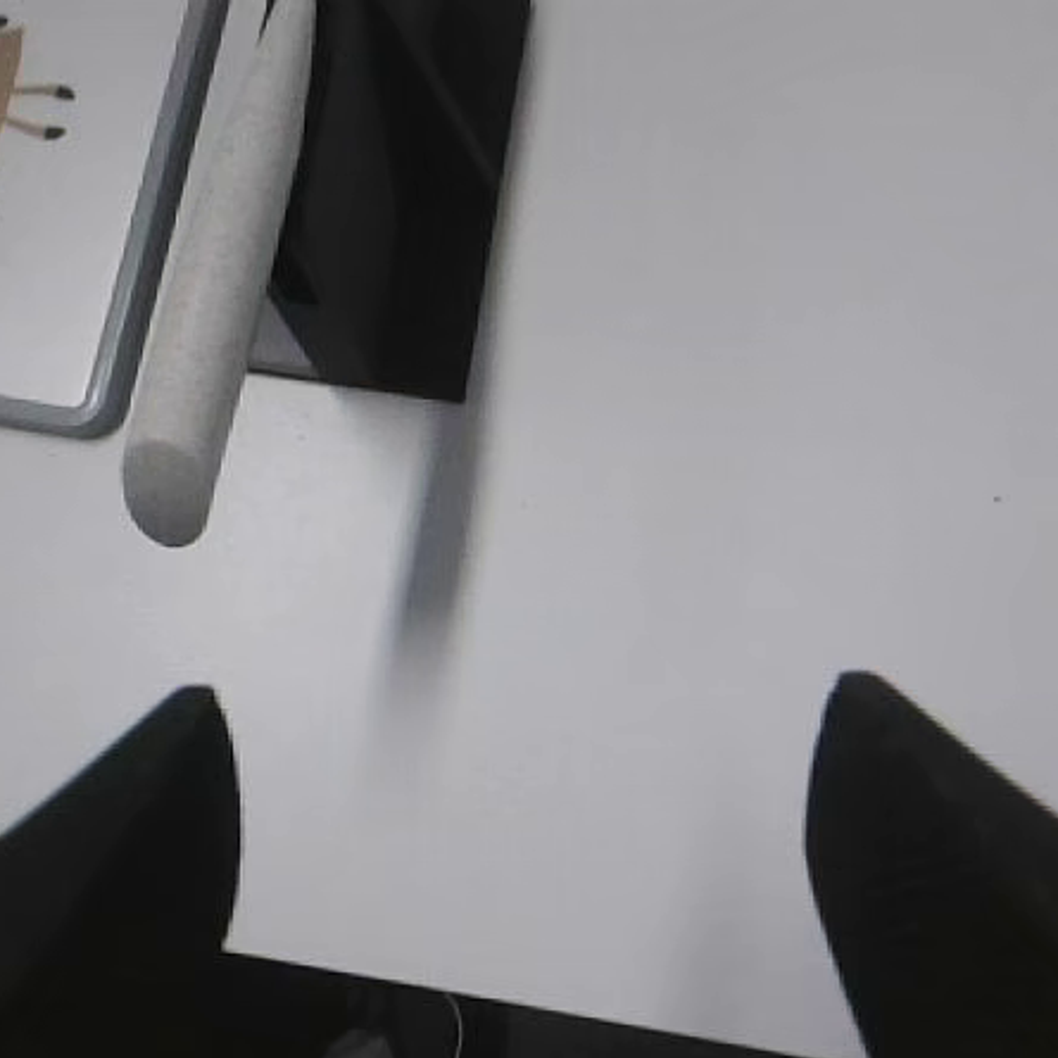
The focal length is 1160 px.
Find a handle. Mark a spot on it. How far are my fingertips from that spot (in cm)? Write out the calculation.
Where the fingertips would meet: pixel (530, 772), depth ≈ 12.1 cm
Handle: pixel (217, 279), depth ≈ 24.6 cm
Forward = object depth − fingertip depth = 24.6 − 12.1 = 12.5 cm
Right of the fingertips ≈ -6.7 cm
Down from the fingertips ≈ -7.8 cm
Distance = √(forward² + right² + down²) = √(12.5² + (-6.7)² + (-7.8)²) = 16.2 cm
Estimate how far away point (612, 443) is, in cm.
39.0
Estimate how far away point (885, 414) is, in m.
0.390
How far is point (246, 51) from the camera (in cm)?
41.9
